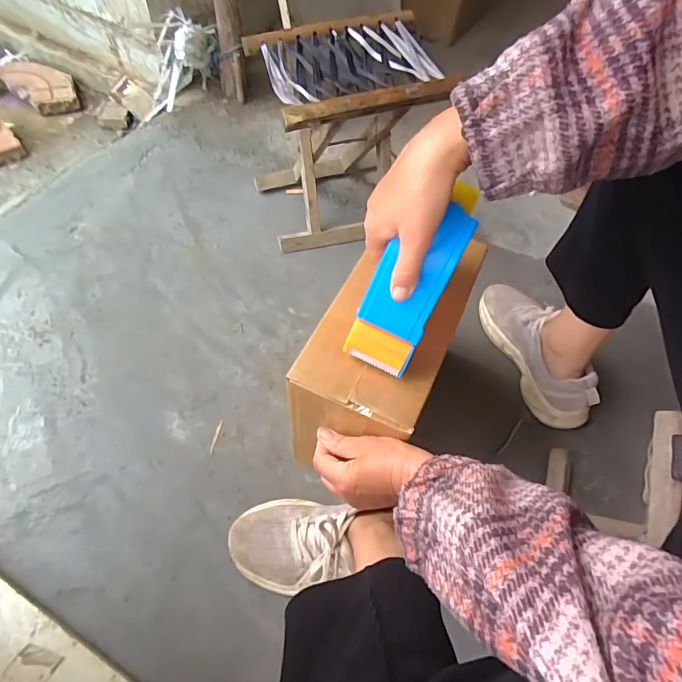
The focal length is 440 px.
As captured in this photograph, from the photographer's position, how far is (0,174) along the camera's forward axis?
885 millimetres

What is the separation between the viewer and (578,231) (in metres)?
0.544

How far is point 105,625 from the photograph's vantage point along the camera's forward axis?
0.491 m

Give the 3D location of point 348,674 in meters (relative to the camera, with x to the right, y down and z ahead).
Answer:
(0.004, 0.190, 0.257)

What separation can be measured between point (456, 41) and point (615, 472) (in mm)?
1195

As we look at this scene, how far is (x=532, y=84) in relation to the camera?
269mm

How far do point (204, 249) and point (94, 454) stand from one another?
0.384 meters

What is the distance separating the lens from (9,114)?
3.164 ft

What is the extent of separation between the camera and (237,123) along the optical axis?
3.129 feet

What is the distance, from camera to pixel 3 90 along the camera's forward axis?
3.324 feet

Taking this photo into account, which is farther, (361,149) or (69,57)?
(69,57)

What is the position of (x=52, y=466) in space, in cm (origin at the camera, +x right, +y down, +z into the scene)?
(-37.8, 16.4, 57.7)

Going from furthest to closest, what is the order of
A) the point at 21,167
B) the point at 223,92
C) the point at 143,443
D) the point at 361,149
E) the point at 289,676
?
the point at 223,92 → the point at 21,167 → the point at 361,149 → the point at 143,443 → the point at 289,676

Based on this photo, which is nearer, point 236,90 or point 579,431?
point 579,431

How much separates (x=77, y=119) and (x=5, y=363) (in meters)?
0.654

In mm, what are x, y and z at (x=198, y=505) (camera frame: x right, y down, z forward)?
(-182, 209, 566)

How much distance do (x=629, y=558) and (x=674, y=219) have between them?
0.420m

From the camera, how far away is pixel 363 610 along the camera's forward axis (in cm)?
31.5

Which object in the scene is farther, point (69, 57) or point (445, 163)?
point (69, 57)

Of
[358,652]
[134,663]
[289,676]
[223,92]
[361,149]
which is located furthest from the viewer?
[223,92]

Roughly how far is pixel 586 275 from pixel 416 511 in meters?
0.392

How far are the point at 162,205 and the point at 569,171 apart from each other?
735 millimetres

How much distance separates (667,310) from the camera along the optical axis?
52.8 cm
